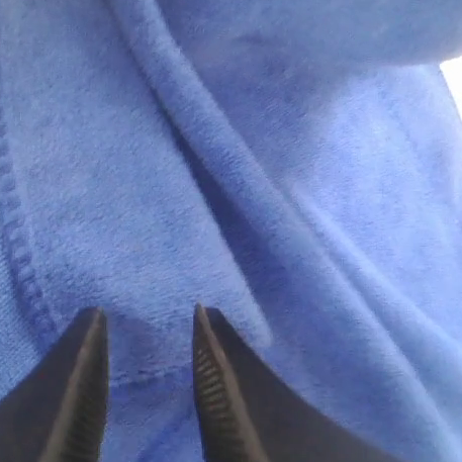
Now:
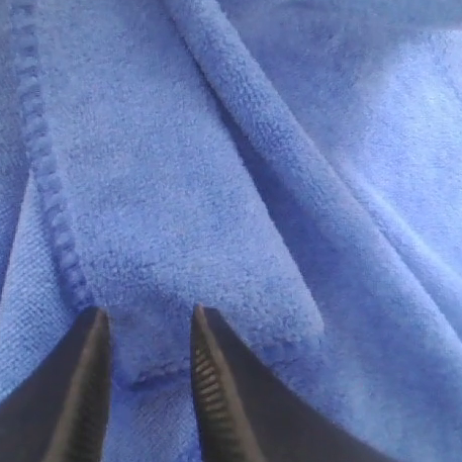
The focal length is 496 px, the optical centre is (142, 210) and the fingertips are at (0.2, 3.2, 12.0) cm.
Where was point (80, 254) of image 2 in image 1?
[36, 267]
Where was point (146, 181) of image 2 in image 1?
[102, 200]
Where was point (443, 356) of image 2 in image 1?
[385, 370]
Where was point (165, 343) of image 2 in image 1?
[119, 355]
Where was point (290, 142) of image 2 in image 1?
[240, 166]
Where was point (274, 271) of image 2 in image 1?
[223, 286]
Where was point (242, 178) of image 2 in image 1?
[194, 199]
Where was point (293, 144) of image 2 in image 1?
[242, 168]
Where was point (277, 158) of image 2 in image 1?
[228, 181]
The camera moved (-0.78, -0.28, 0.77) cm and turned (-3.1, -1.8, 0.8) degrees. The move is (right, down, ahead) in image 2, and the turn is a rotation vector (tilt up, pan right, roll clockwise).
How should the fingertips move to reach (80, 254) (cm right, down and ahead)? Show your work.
In image 1: (36, 267)
Lens distortion: small
Corrected for the turn = (36, 267) rotated by (3.1, 1.8, -0.8) degrees = (53, 241)
Parallax in x = 53 − 80 = -27 px
Pixels from centre = 53 − 142 = -89 px
Depth = (focal length × move right − pixels from centre × move ahead) ÷ parallax = (496 × (-0.78) − (-89) × 0.77) ÷ (-27) = (-386.88 − (-68.53)) ÷ (-27) = -318.35 ÷ (-27) = 11.8 cm
Right of the camera = (x − centre x) × depth ÷ focal length = (80 − 142) × 11.8 ÷ 496 = -1.5 cm
Down from the camera = (y − centre y) × depth ÷ focal length = (254 − 210) × 11.8 ÷ 496 = 1.0 cm
Offset = (right, down, depth) − fingertips = (-1.5, 1.0, 11.8) − (0.2, 3.2, 12.0) = (-1.7, -2.2, -0.2) cm
Would the fingertips close on that exact spot? no
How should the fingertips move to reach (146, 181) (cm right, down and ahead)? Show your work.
In image 1: (102, 200)
Lens distortion: small
Corrected for the turn = (102, 200) rotated by (3.1, 1.8, -0.8) degrees = (117, 174)
Parallax in x = 117 − 146 = -29 px
Pixels from centre = 117 − 142 = -25 px
Depth = (focal length × move right − pixels from centre × move ahead) ÷ parallax = (496 × (-0.78) − (-25) × 0.77) ÷ (-29) = (-386.88 − (-19.25)) ÷ (-29) = -367.63 ÷ (-29) = 12.7 cm
Right of the camera = (x − centre x) × depth ÷ focal length = (146 − 142) × 12.7 ÷ 496 = 0.1 cm
Down from the camera = (y − centre y) × depth ÷ focal length = (181 − 210) × 12.7 ÷ 496 = -0.7 cm
Offset = (right, down, depth) − fingertips = (0.1, -0.7, 12.7) − (0.2, 3.2, 12.0) = (-0.1, -3.9, 0.7) cm
Would the fingertips close on that exact spot? no
